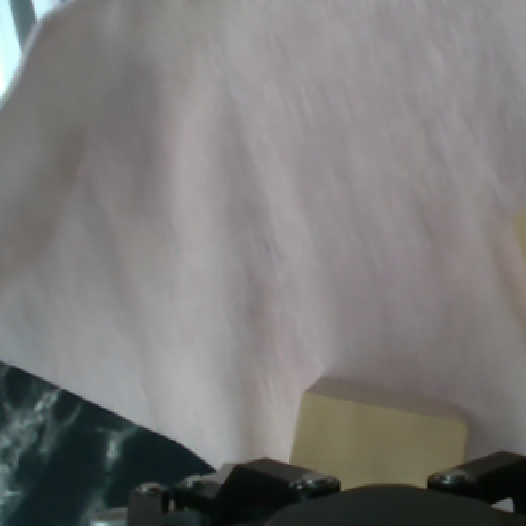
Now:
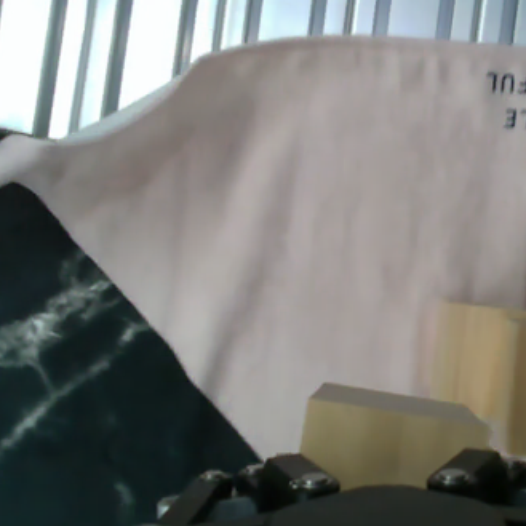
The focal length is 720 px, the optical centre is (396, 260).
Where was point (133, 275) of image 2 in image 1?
[86, 370]
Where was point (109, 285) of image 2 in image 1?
[59, 394]
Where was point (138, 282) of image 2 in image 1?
[95, 375]
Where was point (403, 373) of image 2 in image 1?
[505, 339]
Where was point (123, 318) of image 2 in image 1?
[98, 430]
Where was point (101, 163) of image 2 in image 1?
out of view
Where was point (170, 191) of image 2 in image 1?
[87, 233]
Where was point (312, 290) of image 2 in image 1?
[334, 282]
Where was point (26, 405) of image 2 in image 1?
out of view
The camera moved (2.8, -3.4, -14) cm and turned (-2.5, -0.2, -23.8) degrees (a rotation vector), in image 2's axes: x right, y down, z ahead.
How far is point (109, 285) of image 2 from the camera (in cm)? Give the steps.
In image 1: (59, 394)
Lens distortion: small
Without the rotation = (59, 394) rotated by (2.5, 0.2, 23.8) degrees = (44, 217)
Parallax in y = 217 - 285 = -68 px
Pixels from centre = 217 - 260 = -43 px
Depth = (focal length * move down - pixels from centre * move ahead) / parallax = (720 * (-3.4) - (-43) * (-14)) / (-68) = (-2448 - 602) / (-68) = -3050 / (-68) = 44.9 cm
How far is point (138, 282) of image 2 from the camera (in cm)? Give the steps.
In image 1: (95, 375)
Lens distortion: small
Without the rotation = (95, 375) rotated by (2.5, 0.2, 23.8) degrees = (84, 214)
Parallax in y = 214 - 282 = -68 px
Pixels from centre = 214 - 260 = -46 px
Depth = (focal length * move down - pixels from centre * move ahead) / parallax = (720 * (-3.4) - (-46) * (-14)) / (-68) = (-2448 - 644) / (-68) = -3092 / (-68) = 45.5 cm
